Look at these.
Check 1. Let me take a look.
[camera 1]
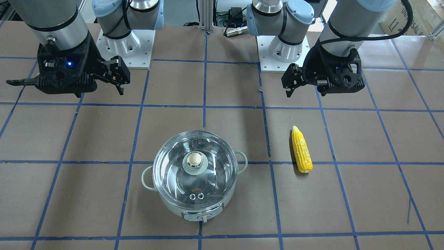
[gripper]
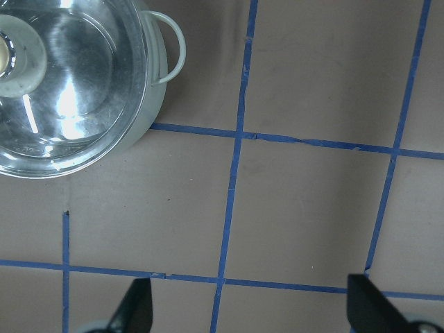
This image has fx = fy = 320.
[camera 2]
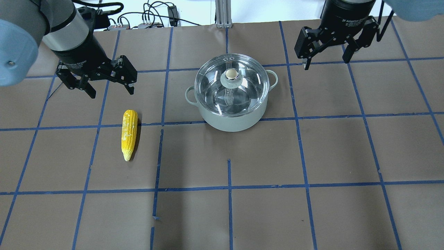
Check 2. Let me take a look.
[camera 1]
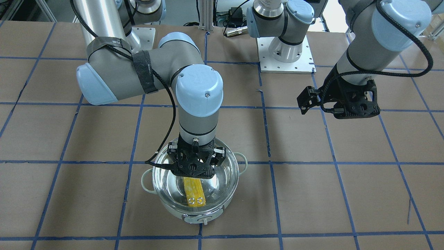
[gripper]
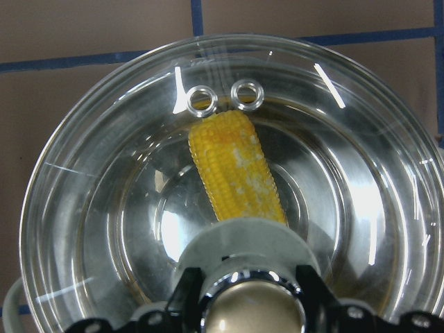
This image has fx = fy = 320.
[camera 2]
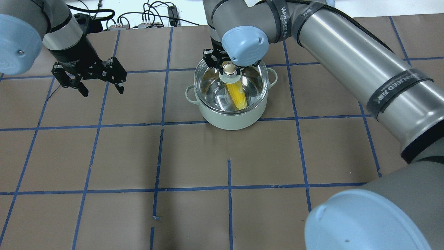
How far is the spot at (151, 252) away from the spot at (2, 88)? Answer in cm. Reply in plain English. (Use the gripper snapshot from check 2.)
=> 21.2 centimetres
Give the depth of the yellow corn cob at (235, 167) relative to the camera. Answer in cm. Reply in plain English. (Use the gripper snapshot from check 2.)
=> It's about 22.8 centimetres away.
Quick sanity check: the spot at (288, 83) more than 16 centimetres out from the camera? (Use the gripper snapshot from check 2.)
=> Yes.
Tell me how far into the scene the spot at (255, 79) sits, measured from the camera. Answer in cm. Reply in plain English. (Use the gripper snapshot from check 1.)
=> Somewhere near 45.3 centimetres.
